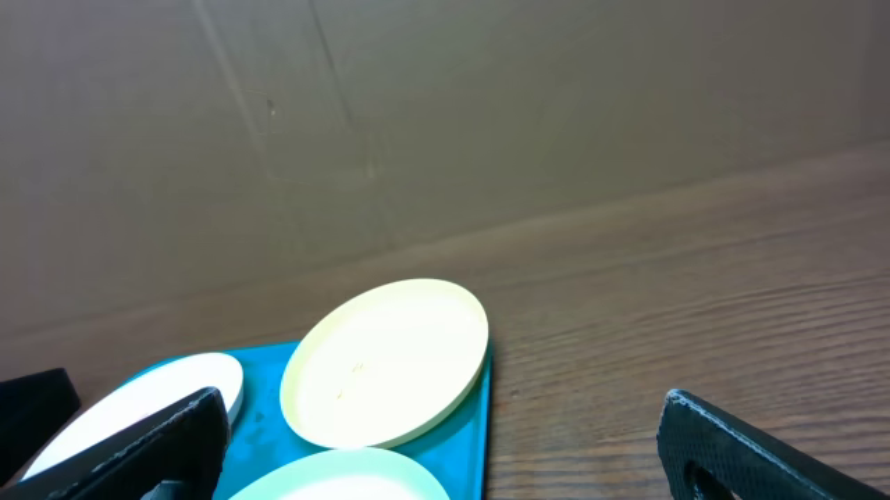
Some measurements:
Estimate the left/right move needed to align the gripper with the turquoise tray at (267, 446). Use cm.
Compared with the fingertips, the turquoise tray at (267, 446) sits off to the side by 14.1 centimeters to the left.
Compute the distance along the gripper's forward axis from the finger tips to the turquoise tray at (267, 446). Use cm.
The forward offset of the turquoise tray at (267, 446) from the gripper's fingertips along the gripper's axis is 19.1 centimeters.
